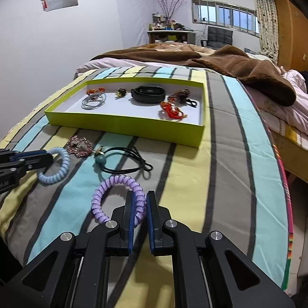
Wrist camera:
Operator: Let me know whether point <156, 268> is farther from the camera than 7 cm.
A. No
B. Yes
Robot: B. Yes
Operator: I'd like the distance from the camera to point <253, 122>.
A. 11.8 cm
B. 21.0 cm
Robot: B. 21.0 cm
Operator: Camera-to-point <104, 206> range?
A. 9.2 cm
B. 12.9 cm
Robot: B. 12.9 cm
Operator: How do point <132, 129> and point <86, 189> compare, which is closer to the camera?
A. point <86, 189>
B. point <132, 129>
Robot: A. point <86, 189>
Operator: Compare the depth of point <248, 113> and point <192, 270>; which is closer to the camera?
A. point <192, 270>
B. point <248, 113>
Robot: A. point <192, 270>
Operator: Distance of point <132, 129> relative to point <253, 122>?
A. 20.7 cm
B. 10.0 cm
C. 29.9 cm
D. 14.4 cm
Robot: A. 20.7 cm
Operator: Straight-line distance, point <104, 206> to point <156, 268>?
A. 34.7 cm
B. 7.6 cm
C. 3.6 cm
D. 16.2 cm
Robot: B. 7.6 cm
